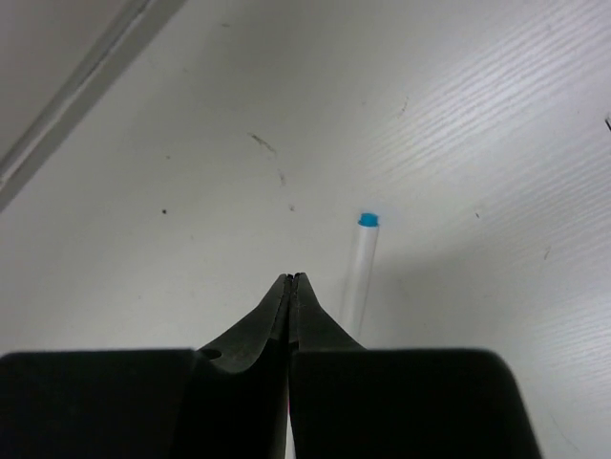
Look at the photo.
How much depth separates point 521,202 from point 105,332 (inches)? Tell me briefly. 6.2 inches more distance.
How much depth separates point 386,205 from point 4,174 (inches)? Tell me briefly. 6.3 inches more distance.
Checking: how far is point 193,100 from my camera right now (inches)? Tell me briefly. 11.1 inches, roughly.
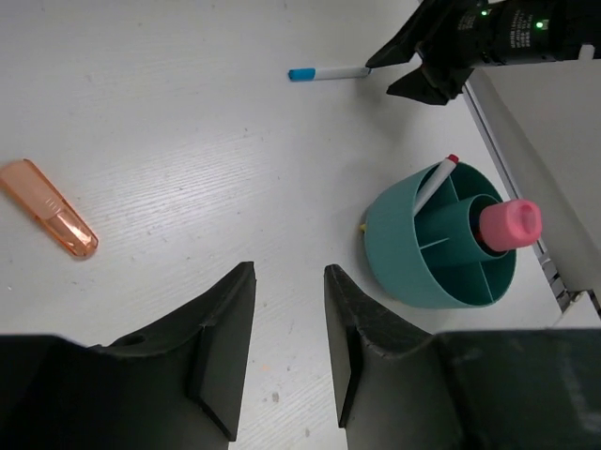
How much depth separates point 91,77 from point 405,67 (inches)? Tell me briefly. 8.1 inches more distance.
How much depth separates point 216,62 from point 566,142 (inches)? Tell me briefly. 7.6 inches more distance.
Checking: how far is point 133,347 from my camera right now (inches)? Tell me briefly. 2.6 inches, roughly.
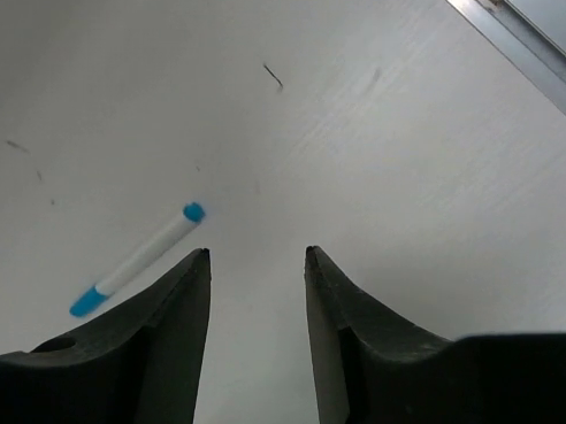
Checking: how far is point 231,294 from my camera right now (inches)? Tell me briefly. 11.3 inches, roughly.
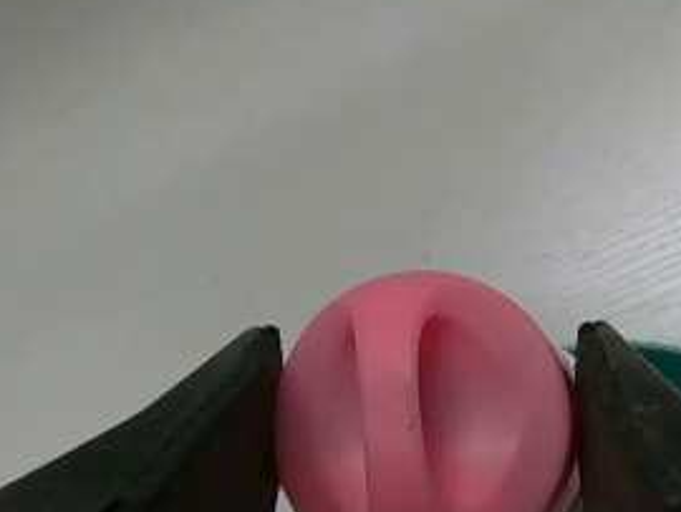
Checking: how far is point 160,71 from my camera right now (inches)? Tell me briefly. 20.3 inches, roughly.
